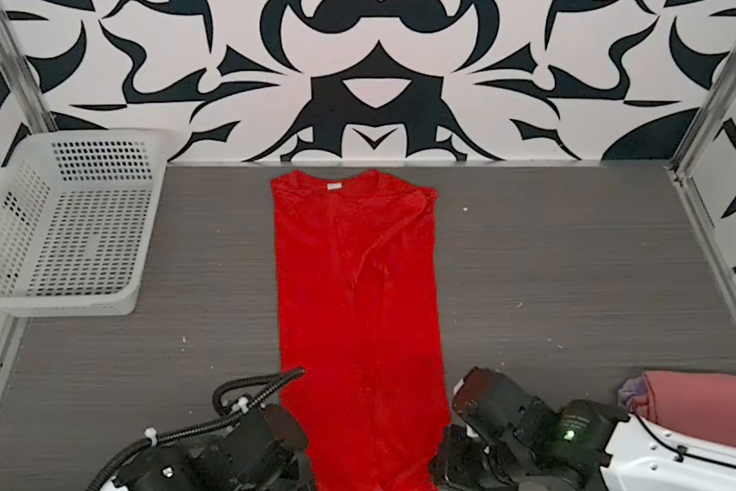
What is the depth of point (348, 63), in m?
1.12
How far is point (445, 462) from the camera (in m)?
0.72
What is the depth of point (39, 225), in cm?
113.6
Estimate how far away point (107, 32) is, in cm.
106.7
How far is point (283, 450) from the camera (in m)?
0.60
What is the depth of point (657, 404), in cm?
86.3
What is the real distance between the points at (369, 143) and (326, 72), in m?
0.19
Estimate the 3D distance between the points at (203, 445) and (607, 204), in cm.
90.4
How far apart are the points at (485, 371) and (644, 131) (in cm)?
78.4
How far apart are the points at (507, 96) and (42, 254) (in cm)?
85.7
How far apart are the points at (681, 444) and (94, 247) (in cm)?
92.0
